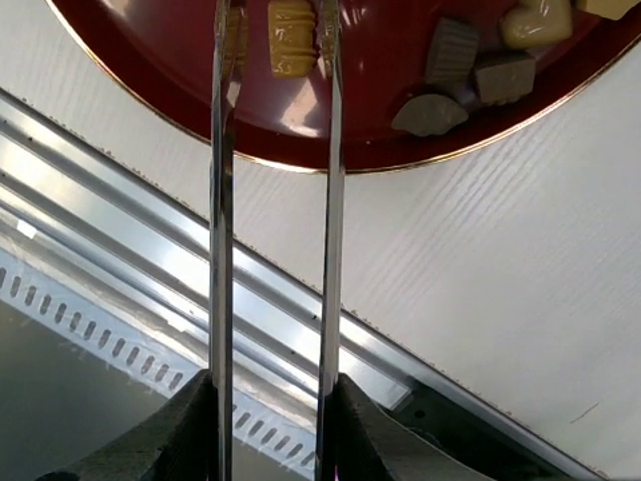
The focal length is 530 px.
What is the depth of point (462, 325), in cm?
30.4
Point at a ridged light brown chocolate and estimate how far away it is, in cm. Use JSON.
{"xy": [290, 34], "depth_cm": 22.2}
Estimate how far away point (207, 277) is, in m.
0.314
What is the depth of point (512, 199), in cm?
26.3
